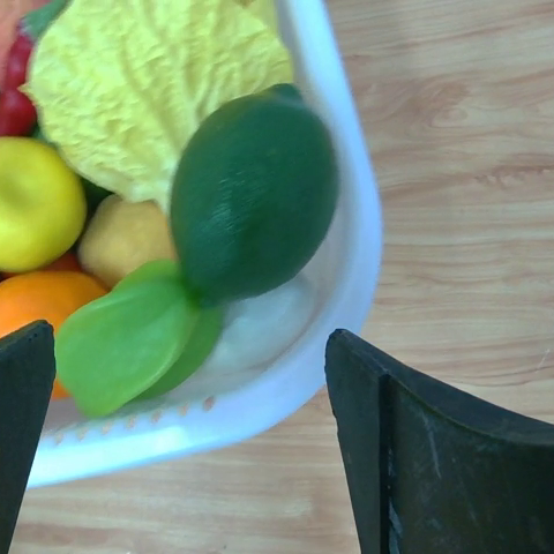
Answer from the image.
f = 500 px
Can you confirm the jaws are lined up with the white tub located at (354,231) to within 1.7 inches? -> no
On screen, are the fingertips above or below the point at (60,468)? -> above
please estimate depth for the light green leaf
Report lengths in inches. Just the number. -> 8.3
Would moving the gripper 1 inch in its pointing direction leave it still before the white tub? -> yes
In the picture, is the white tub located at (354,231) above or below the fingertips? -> above
